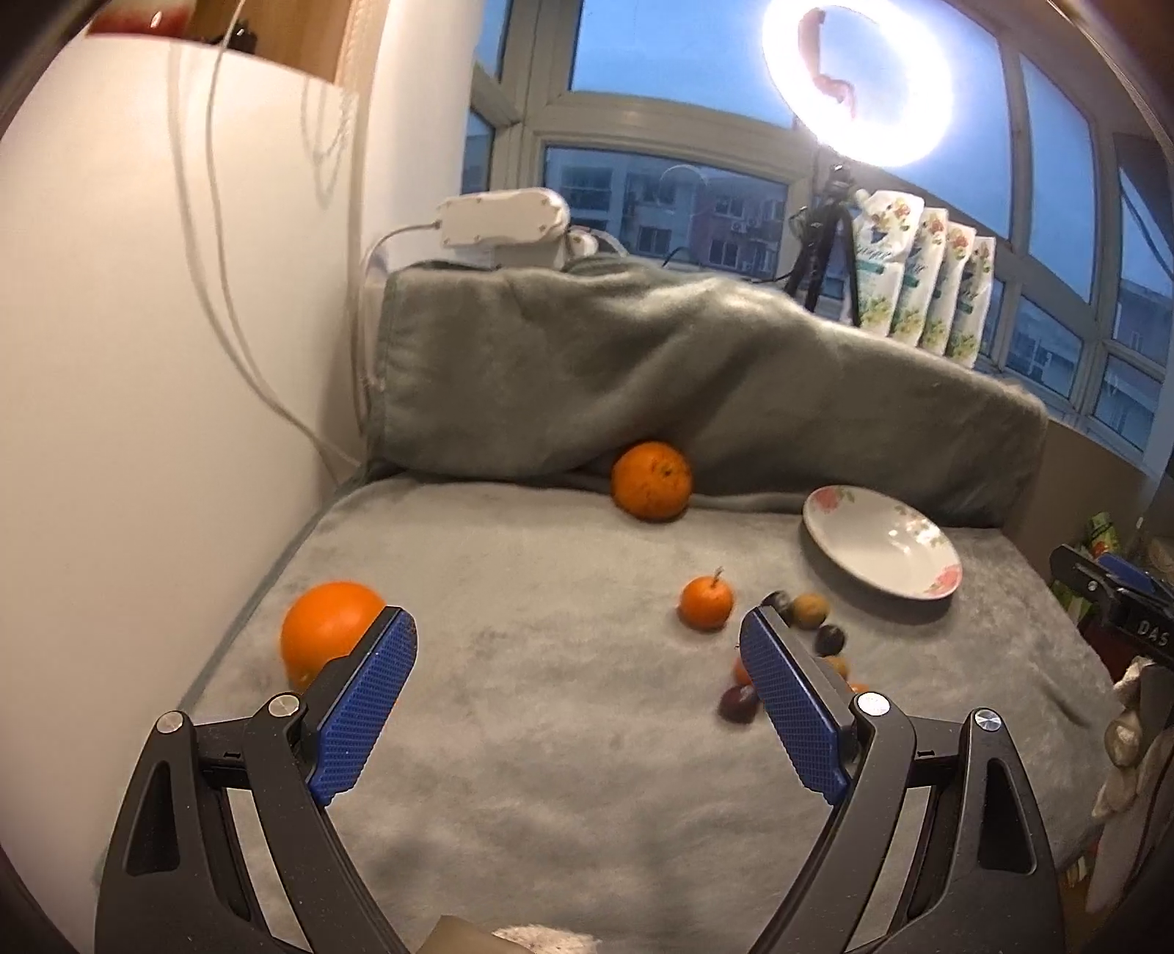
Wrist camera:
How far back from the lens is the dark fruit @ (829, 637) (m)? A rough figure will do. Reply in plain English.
Its depth is about 0.27 m.

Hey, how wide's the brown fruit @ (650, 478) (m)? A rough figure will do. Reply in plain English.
Maybe 0.07 m.

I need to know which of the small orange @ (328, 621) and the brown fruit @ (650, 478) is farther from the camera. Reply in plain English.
The brown fruit sits farther back.

